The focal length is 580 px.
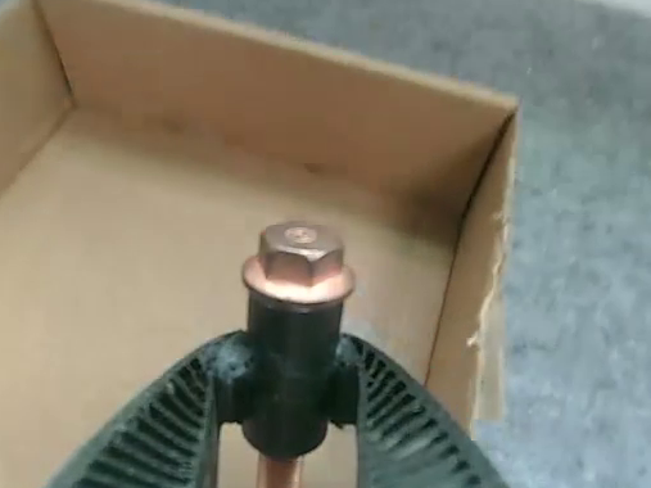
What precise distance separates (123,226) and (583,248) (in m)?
0.155

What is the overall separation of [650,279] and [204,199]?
15.2 centimetres

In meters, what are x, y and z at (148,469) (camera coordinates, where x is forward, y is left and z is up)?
(0.085, 0.026, -0.033)

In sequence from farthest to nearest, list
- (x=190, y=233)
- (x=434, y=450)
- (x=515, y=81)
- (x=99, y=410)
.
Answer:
(x=515, y=81), (x=190, y=233), (x=99, y=410), (x=434, y=450)

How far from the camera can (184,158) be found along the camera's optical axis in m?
0.206

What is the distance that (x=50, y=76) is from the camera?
196 millimetres

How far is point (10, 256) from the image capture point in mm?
180

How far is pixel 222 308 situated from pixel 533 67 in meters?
0.173

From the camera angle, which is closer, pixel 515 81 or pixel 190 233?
pixel 190 233

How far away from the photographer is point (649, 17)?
27.8cm

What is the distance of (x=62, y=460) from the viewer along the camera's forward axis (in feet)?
0.488

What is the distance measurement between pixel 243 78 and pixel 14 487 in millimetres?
129

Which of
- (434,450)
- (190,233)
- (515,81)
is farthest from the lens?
(515,81)

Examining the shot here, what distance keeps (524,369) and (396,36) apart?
0.157 m

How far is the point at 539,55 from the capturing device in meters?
0.257

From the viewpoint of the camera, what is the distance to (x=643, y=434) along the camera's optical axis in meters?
0.165

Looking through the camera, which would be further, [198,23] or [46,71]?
[46,71]

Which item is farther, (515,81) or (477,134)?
(515,81)

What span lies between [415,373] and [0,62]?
0.154m

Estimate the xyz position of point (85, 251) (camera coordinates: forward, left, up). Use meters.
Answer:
(0.183, 0.076, -0.002)

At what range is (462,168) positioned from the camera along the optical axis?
184 millimetres

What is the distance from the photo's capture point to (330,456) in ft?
0.507

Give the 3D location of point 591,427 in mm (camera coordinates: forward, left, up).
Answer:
(165, -75, -52)
